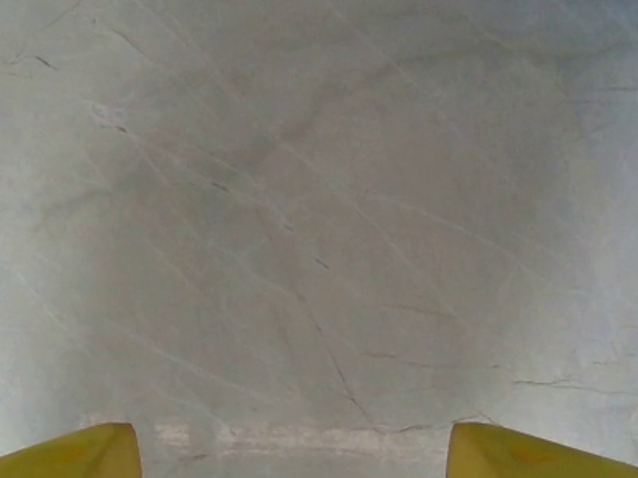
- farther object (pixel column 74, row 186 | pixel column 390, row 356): pixel column 390, row 356
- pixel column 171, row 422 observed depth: 194 mm
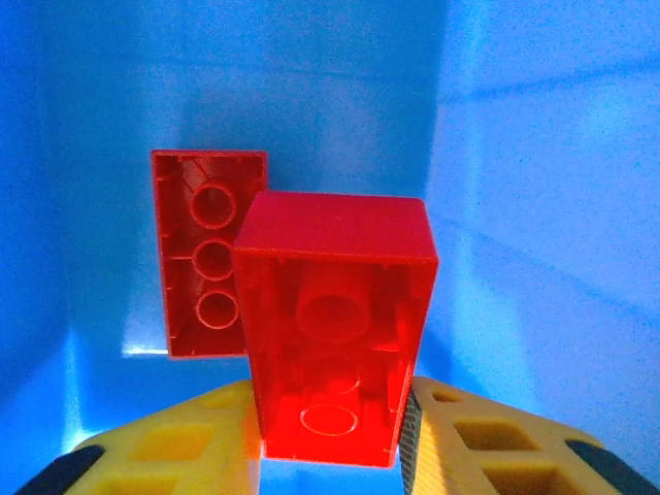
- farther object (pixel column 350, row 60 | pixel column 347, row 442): pixel column 350, row 60
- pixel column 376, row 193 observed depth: 142 mm
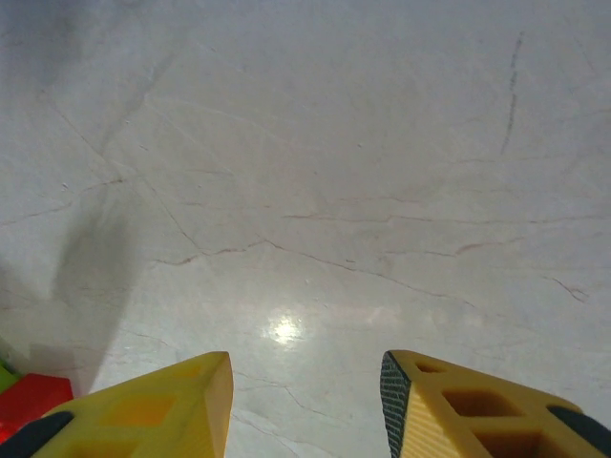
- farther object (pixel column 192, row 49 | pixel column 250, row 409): pixel column 250, row 409
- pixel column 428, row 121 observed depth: 157 mm
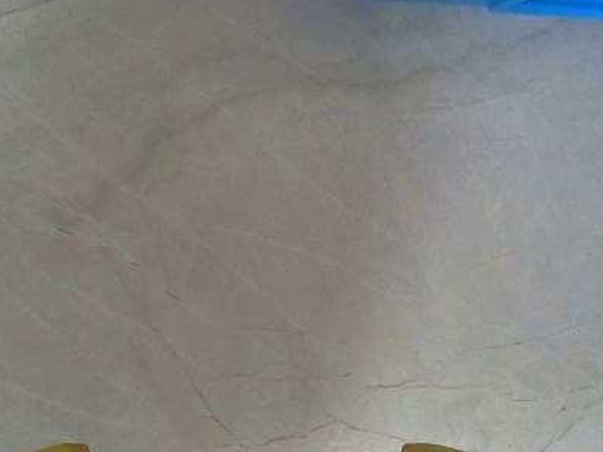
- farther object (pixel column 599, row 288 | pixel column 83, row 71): pixel column 599, row 288
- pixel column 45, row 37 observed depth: 173 mm
